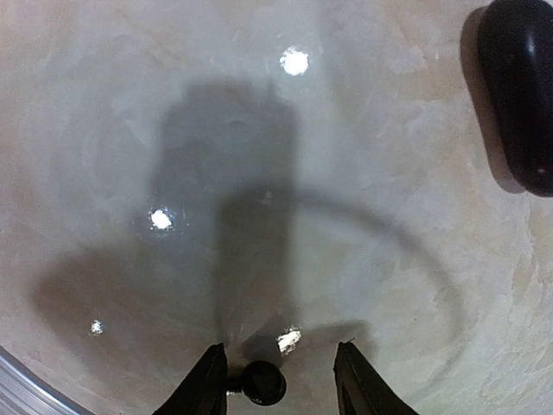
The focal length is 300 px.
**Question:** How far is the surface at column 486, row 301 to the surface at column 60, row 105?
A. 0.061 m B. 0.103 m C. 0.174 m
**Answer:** C

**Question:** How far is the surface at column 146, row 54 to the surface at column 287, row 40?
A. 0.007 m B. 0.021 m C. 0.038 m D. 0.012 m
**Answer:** C

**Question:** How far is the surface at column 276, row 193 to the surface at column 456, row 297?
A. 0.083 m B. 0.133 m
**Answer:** A

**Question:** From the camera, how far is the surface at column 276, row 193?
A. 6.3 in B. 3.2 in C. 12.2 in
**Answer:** B

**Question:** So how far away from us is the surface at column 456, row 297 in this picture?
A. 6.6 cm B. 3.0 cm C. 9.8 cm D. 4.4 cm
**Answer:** C

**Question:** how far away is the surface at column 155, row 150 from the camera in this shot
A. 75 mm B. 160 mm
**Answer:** A

